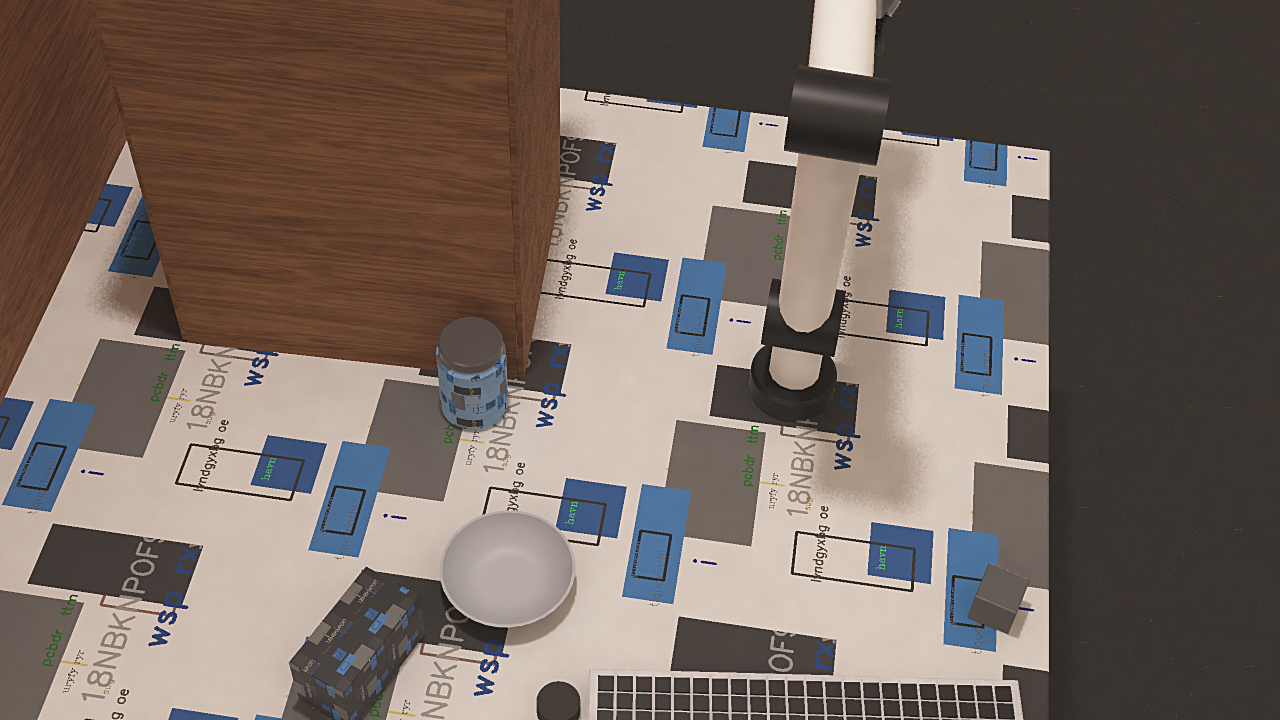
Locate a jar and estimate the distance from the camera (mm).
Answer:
(472,373), 1832 mm

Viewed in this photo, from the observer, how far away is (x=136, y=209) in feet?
6.888

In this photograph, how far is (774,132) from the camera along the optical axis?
7.286ft

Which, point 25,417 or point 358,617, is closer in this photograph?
point 358,617

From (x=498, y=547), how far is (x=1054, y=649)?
1116 mm

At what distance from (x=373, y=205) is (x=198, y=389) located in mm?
347

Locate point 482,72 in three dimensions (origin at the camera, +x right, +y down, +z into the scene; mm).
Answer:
(-147, -268, 1592)

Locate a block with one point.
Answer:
(998, 598)

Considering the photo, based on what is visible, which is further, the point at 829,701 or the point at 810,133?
the point at 829,701

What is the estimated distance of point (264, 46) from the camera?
1.597 meters

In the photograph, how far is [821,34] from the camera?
1.527m

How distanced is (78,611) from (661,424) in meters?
0.651

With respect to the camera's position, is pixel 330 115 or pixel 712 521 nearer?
pixel 330 115

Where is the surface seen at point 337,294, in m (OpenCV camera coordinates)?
(-0.331, -0.072, 1.874)

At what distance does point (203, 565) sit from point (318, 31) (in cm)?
58.5

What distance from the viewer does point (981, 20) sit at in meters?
3.460

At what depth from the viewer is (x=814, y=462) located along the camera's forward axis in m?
1.902

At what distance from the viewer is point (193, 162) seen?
173.4 centimetres

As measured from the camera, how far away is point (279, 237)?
1.810m
